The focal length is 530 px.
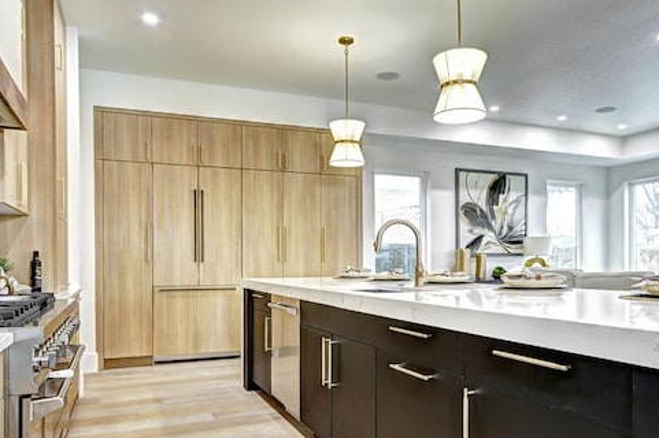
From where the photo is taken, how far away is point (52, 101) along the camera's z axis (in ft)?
11.1

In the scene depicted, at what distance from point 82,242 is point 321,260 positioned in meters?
2.34

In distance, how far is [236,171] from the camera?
214 inches

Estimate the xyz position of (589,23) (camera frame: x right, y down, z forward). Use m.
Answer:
(1.98, -1.48, 4.05)

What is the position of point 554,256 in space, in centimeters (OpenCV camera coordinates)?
(356, 60, 828)

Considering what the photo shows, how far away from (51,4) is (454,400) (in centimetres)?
340

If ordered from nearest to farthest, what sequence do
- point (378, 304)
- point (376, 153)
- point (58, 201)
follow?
point (378, 304), point (58, 201), point (376, 153)

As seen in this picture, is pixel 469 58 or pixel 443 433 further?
pixel 469 58

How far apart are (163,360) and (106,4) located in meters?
3.15

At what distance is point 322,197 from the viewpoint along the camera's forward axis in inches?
230

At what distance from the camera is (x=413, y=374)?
179 centimetres

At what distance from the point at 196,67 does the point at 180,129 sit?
2.05ft

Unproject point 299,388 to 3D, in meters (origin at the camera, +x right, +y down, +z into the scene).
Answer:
(-0.17, 0.94, 2.90)

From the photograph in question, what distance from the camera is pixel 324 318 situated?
2579mm

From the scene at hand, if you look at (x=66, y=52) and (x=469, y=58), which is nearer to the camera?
(x=469, y=58)

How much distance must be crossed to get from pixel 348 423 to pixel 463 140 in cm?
503

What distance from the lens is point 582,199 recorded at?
8470 mm

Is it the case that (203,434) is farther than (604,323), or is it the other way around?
(203,434)

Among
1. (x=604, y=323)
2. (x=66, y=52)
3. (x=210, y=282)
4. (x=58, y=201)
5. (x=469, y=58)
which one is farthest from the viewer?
(x=210, y=282)

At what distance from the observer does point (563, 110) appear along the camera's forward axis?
6.42 meters

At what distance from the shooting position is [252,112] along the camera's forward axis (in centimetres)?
559

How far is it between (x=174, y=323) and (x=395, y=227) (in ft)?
10.2

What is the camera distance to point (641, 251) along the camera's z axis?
8.11 meters
